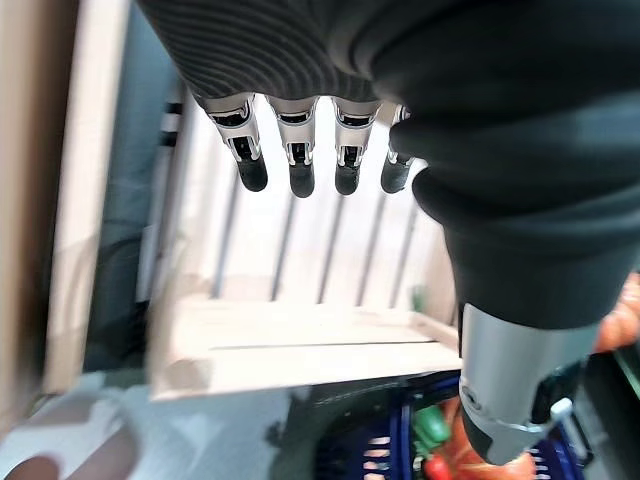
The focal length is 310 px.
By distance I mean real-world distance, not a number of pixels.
Now find how far the spot at (174, 41) is from the spot at (114, 60).
Answer: About 151 mm.
Now find how far the spot at (286, 223) is from the spot at (458, 267).
Answer: About 342 mm.
Now find how far the spot at (500, 281) is from the spot at (390, 215).
Answer: About 435 mm.
What is the depth value of the spot at (500, 281)?
Answer: About 69 mm from the camera.
Checking: how far is the spot at (458, 267) from my camera right now?
Answer: The camera is 76 mm from the spot at (458, 267).
For this image, determine the depth of the spot at (286, 223).
Answer: Around 404 mm.
